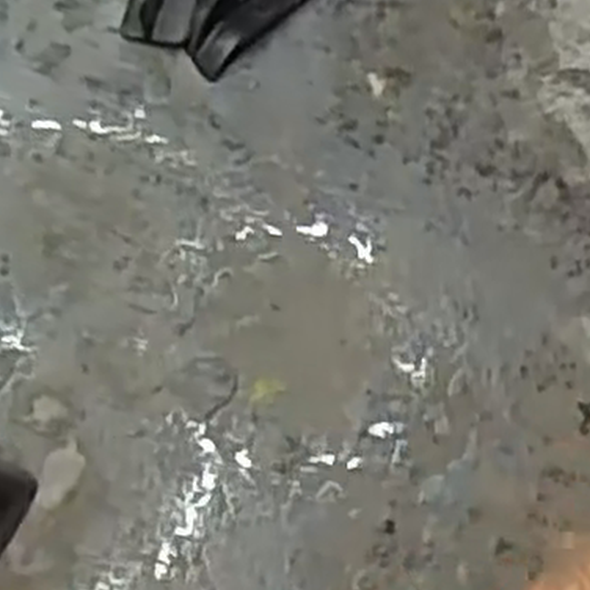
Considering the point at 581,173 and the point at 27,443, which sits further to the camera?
the point at 581,173

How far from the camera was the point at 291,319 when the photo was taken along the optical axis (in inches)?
56.08

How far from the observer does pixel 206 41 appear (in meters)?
1.625

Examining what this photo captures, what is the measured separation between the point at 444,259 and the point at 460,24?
1.261 ft

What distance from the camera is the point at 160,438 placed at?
1342 millimetres

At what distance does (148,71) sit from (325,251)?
375 mm

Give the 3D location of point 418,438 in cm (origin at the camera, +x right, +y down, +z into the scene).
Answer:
(14.1, 16.5, 136.6)

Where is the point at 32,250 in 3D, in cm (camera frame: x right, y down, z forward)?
(-31.9, -5.4, 145.2)

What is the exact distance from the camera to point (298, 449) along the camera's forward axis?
4.400 feet

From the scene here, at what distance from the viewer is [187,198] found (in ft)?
4.938

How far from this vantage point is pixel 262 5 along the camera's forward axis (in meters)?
1.670

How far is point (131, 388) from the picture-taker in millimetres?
1380

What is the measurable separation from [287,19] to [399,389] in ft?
1.924

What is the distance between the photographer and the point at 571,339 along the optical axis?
4.768 ft

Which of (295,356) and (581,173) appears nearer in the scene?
(295,356)

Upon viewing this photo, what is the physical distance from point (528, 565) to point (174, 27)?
0.850 m

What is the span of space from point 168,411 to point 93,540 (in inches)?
6.73

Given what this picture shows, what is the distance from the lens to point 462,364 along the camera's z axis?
142.2cm

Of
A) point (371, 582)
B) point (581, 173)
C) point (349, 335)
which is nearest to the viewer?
point (371, 582)

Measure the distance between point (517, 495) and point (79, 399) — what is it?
0.511m

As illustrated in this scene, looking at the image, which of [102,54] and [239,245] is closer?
[239,245]

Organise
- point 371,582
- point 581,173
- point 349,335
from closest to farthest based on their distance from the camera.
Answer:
point 371,582, point 349,335, point 581,173

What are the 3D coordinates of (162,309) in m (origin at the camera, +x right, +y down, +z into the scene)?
(-0.159, 0.018, 1.432)
